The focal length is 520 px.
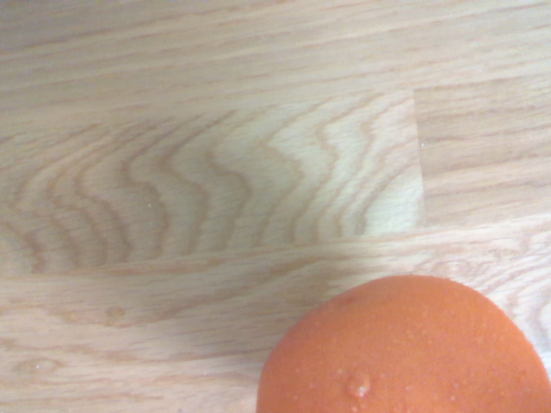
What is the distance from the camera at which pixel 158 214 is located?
0.616 feet

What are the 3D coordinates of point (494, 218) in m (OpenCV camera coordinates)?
(0.079, 0.006, 0.191)

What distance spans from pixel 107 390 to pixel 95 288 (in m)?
0.037

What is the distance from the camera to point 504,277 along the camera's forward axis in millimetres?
191

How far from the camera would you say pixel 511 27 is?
0.620ft

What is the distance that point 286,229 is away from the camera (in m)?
0.189

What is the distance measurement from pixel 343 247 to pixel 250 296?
38 mm

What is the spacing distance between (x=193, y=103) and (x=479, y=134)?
0.104m

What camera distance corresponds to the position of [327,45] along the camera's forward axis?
188 millimetres

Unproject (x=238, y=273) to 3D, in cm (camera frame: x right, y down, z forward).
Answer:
(-1.4, 2.6, 18.9)

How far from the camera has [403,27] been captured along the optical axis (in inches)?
7.41

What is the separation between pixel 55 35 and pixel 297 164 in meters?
0.096

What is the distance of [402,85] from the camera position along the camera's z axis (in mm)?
189

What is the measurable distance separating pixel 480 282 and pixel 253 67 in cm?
11.4

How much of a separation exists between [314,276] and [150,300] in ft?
0.196

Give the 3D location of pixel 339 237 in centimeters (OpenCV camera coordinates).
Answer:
(2.3, 1.3, 18.9)

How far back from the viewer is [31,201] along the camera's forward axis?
0.612 feet

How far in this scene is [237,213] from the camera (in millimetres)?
188
